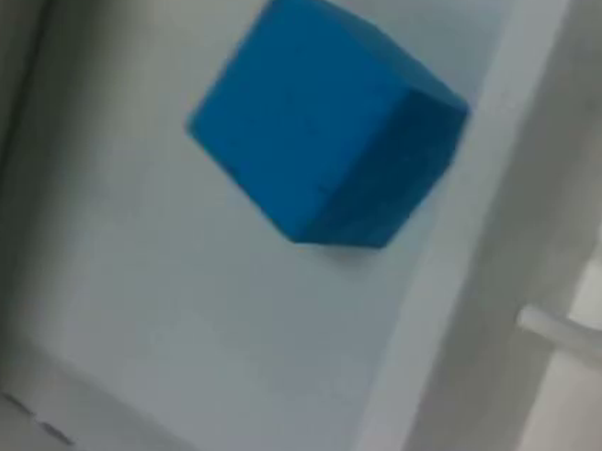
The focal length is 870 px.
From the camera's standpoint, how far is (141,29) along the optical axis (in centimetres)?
32.5

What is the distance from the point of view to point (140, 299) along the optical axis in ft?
1.032

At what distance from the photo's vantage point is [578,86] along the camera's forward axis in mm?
176

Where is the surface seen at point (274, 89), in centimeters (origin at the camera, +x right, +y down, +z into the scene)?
(-0.7, -3.5, 22.4)

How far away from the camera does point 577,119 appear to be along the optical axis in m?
0.182

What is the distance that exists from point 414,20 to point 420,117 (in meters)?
0.053

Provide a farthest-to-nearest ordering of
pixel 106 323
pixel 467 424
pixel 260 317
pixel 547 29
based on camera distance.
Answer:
pixel 106 323, pixel 260 317, pixel 467 424, pixel 547 29

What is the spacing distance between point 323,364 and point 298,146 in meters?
0.075

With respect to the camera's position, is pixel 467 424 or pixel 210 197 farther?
pixel 210 197

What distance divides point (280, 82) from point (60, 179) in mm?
150

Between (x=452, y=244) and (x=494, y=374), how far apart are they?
4.7cm

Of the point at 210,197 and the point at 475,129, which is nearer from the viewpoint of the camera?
the point at 475,129

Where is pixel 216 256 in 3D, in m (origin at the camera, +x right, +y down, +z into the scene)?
(-0.028, 0.010, 0.292)

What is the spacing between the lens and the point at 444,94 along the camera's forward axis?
0.751 feet

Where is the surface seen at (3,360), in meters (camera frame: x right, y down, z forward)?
(-0.114, 0.052, 0.346)

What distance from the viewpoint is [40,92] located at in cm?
35.4

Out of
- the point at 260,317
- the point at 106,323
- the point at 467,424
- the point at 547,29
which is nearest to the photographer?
the point at 547,29

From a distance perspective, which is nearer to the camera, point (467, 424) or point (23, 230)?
point (467, 424)

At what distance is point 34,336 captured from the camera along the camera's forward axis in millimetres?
337

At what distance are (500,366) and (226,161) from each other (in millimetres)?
88

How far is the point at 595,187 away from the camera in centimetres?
21.3

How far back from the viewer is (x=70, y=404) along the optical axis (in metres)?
0.327

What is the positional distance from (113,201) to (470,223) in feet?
0.621
